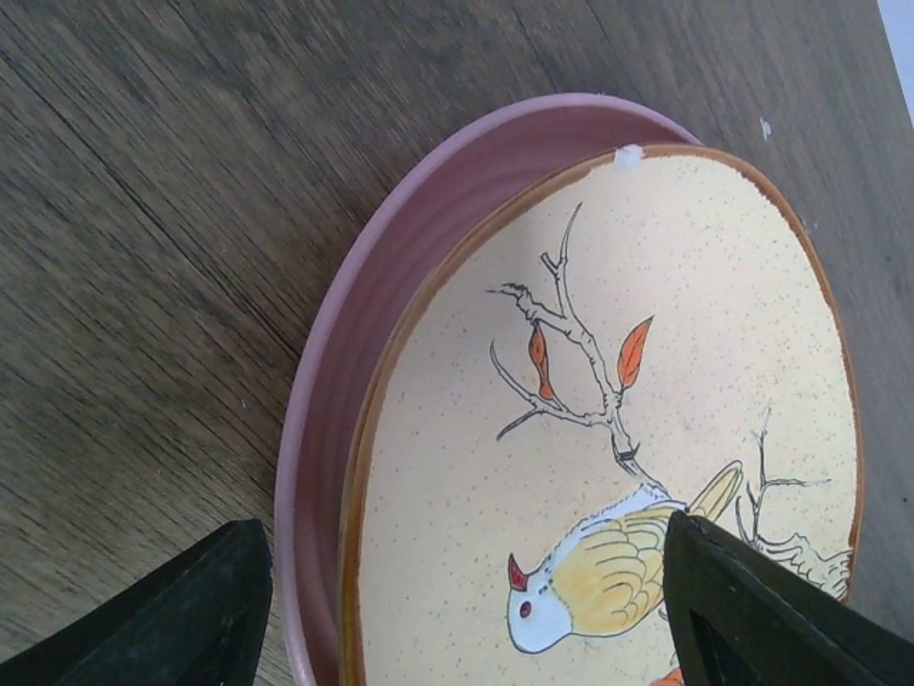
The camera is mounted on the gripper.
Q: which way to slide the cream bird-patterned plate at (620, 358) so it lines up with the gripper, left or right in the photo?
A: left
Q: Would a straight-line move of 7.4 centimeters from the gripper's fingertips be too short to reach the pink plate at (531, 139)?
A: yep
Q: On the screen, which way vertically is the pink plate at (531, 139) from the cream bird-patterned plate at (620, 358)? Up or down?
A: up
